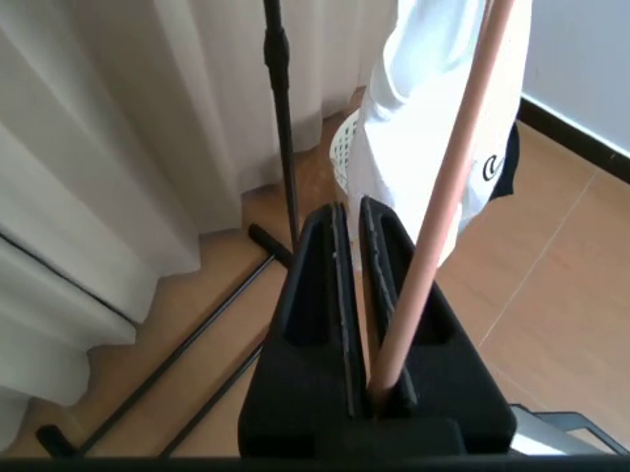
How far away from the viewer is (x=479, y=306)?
1250mm

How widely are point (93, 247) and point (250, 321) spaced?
1.574 ft

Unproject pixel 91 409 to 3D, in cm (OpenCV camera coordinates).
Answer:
(-59.8, 46.5, 113.8)

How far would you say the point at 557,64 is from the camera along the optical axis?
1.395 meters

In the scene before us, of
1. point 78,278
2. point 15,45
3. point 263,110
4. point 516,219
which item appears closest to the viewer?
point 15,45

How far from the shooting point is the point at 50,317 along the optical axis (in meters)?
0.967

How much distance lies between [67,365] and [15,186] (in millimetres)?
591

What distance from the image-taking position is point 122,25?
69.1 cm

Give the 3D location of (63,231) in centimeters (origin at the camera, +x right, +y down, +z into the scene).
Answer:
(-49.1, -0.9, 83.4)

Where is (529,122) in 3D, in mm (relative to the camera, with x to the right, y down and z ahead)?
(803, -426, 1590)

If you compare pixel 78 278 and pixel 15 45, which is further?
pixel 78 278

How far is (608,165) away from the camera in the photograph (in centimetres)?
147.5

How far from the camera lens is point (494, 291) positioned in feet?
4.164

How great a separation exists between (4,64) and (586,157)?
1.667 m

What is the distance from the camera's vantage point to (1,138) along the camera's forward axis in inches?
25.86

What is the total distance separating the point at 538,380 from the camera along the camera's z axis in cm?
114.5

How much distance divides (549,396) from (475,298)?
0.315 m

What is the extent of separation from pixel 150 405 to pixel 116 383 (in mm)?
118

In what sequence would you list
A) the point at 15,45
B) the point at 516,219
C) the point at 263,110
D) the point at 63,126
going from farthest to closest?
the point at 516,219 > the point at 263,110 > the point at 63,126 > the point at 15,45

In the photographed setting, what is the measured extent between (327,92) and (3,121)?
2.958 ft

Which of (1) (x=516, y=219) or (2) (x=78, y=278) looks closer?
(2) (x=78, y=278)

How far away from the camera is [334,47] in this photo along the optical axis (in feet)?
3.924

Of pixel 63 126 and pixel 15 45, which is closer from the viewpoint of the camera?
pixel 15 45
